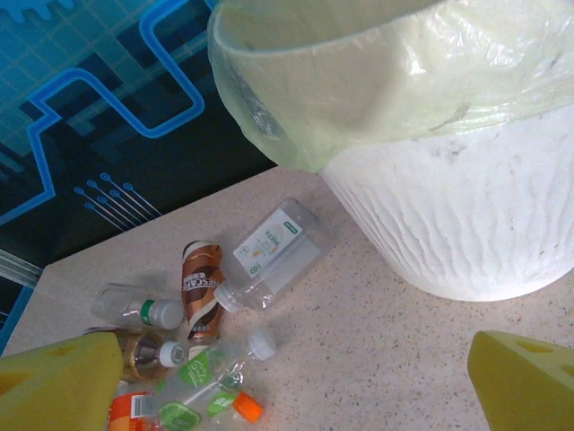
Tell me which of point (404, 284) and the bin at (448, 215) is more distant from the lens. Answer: Point (404, 284) is the more distant one.
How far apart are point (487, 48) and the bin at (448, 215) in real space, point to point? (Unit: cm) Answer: About 11.4 cm.
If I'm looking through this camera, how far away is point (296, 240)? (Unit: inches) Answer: Point (296, 240) sits about 16.8 in away.
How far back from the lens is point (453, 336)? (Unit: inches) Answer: I'd say 13.0 in.
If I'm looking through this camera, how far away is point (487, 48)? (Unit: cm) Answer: Around 12.7 cm.
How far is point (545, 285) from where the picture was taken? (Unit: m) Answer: The depth is 0.315 m.
